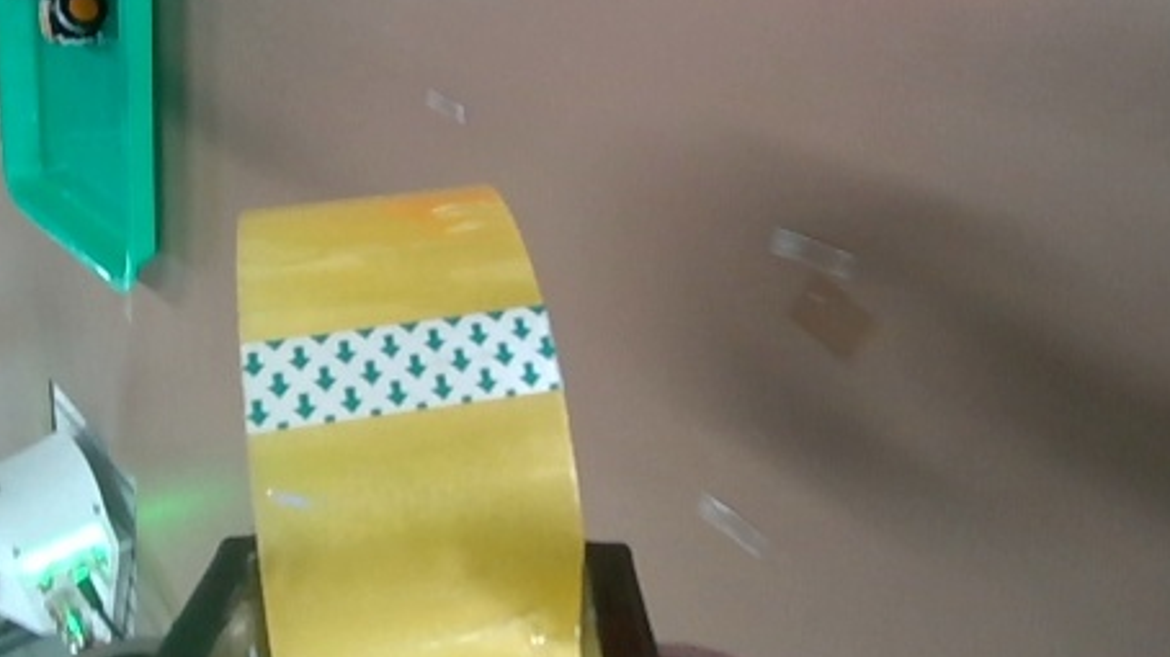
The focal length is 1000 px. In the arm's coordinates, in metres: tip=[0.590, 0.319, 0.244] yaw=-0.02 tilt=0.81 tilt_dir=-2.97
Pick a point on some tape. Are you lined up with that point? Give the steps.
Tape: at (411, 465)
Where the gripper would land if lowered straight down: (484, 566)
Offset right in the image ≈ -0.013 m
Offset up in the image ≈ 0.017 m
Image right, in the arm's axes = (cos(yaw), sin(yaw)) = (cos(-0.02), sin(-0.02)) = (1.000, -0.020)
Image up, in the arm's axes = (-sin(yaw), cos(yaw)) = (0.020, 1.000)
Move = offset right * image right + offset up * image up = -0.013 * (1.000, -0.020) + 0.017 * (0.020, 1.000) = (-0.013, 0.017) m
Goal = tip + move = (0.590, 0.319) + (-0.013, 0.017) = (0.577, 0.336) m
Length of the move = sqrt((-0.013)^2 + 0.017^2) = 0.021 m
Lined up (within 0.02 m)? 0.021 >= 0.02, so no
